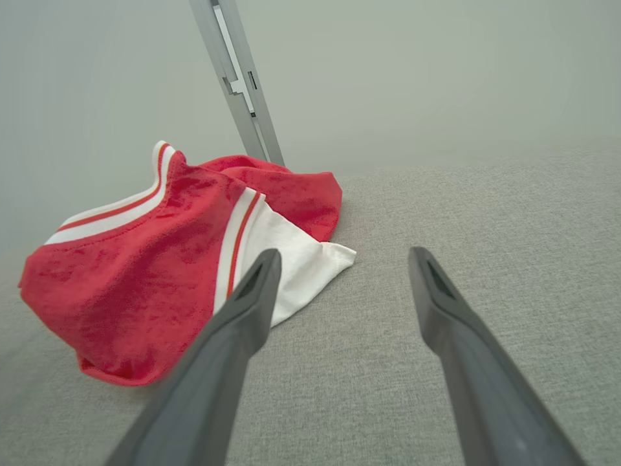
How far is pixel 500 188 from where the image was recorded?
31.7 centimetres

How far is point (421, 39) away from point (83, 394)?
2.353ft

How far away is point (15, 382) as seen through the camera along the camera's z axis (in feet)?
0.853

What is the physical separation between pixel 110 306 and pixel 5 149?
89.0 cm

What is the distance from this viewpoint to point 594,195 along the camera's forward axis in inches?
10.80

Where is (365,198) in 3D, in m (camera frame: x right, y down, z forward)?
(0.064, -0.040, 0.366)

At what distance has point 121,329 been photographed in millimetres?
191

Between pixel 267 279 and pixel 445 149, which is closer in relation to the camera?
pixel 267 279

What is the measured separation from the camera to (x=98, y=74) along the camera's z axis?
678mm

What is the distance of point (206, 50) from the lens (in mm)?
639

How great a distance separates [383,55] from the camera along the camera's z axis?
618 mm

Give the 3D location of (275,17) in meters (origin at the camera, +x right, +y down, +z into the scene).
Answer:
(-0.066, -0.409, 0.600)

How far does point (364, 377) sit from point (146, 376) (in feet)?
0.425

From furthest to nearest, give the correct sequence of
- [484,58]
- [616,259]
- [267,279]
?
1. [484,58]
2. [616,259]
3. [267,279]

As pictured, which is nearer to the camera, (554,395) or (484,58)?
(554,395)

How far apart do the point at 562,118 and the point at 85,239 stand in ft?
2.822

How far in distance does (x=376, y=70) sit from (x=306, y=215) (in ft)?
1.598

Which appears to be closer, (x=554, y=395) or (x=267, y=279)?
(x=267, y=279)

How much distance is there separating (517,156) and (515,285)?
0.236 m

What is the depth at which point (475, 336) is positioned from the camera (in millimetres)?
72

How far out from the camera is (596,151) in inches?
13.65

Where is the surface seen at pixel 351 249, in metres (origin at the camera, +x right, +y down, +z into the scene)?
(0.038, 0.015, 0.287)

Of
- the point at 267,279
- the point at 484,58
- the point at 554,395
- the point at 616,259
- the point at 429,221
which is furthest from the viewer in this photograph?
the point at 484,58
